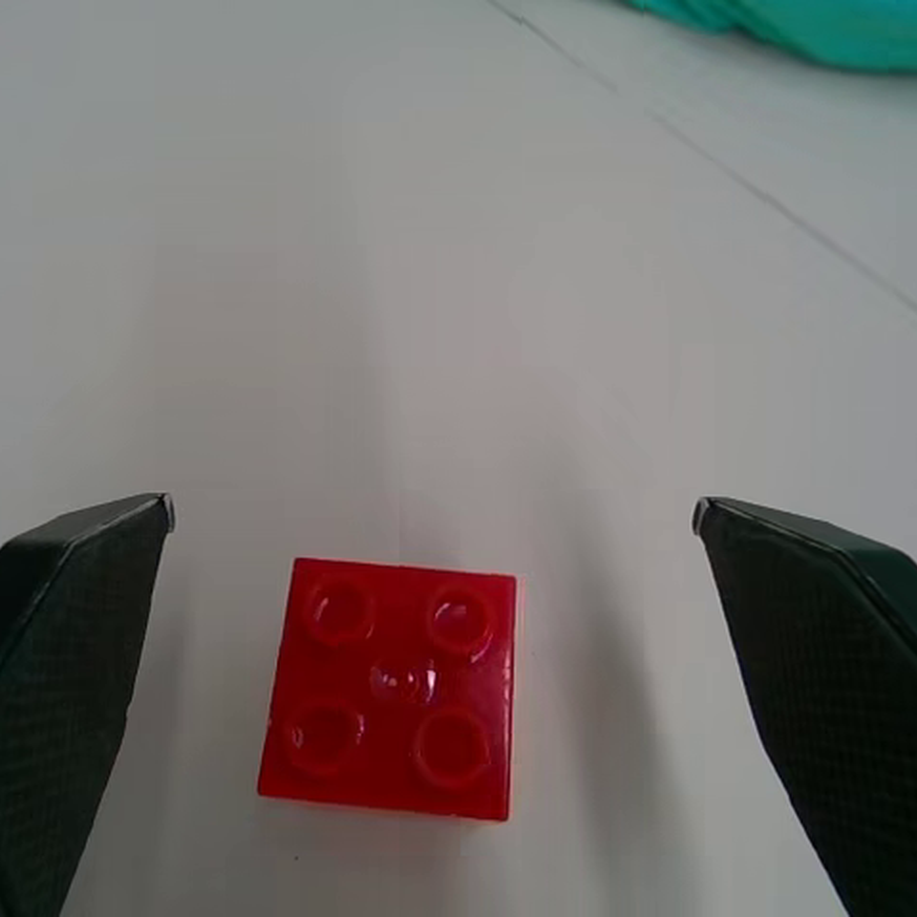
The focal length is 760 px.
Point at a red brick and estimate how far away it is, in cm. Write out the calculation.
Pixel: (390, 688)
Endpoints: (382, 808), (403, 566)
Size in the image = √((403 − 382)² + (808 − 566)²) = 243 px
True size ≈ 2.9 cm
Distance = focal length × true size / size in the image = 760 × 2.9 / 243 = 9.1 cm
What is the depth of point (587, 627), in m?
0.126
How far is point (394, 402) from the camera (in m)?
0.157
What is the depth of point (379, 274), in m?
0.177
